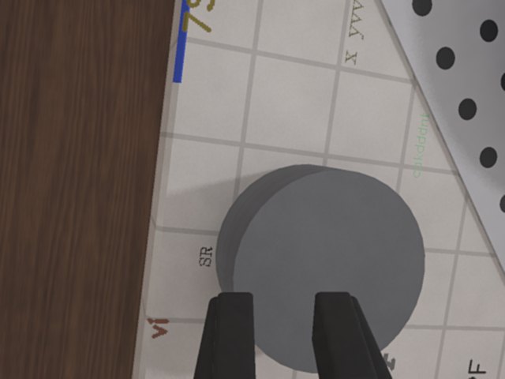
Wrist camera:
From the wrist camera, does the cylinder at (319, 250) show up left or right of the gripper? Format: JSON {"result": "right"}
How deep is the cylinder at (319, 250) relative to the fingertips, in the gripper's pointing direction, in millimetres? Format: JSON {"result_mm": 29}
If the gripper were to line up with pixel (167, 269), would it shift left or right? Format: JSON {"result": "left"}
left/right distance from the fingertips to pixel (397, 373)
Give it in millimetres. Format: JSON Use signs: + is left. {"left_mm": -50}
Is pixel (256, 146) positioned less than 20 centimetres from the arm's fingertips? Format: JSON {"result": true}
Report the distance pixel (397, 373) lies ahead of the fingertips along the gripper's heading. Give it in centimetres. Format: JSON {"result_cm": 4.7}
